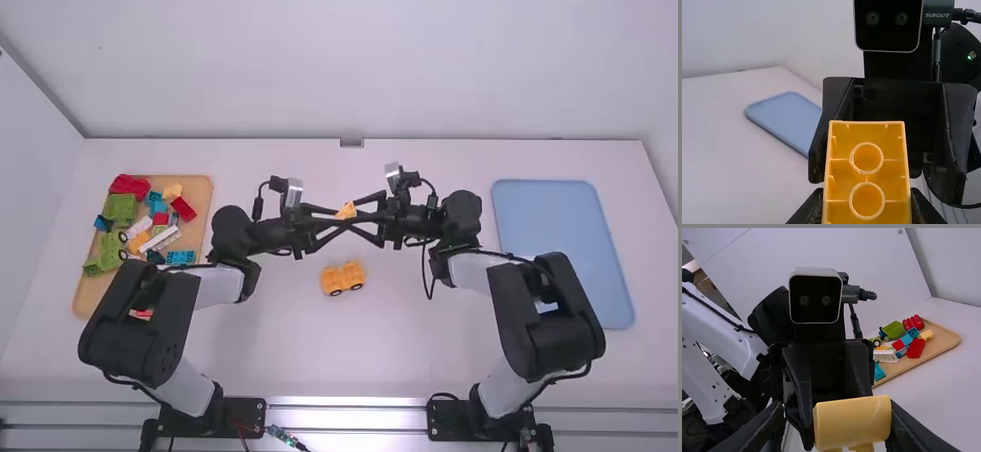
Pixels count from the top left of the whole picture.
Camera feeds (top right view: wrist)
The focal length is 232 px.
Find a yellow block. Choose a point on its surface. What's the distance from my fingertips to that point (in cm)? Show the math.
Where the fingertips would meet: pixel (864, 201), depth ≈ 9.5 cm
Yellow block: pixel (868, 176), depth ≈ 8.9 cm
Ahead = object depth − fingertip depth = 8.9 − 9.5 = -0.6 cm
Right of the fingertips ≈ 0.2 cm
Down from the fingertips ≈ -1.1 cm
Total distance = √(ahead² + right² + down²) = √((-0.6)² + 0.2² + (-1.1)²) = 1.3 cm
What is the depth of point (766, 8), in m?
0.663
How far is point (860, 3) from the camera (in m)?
0.144
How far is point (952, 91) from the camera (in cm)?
14.2
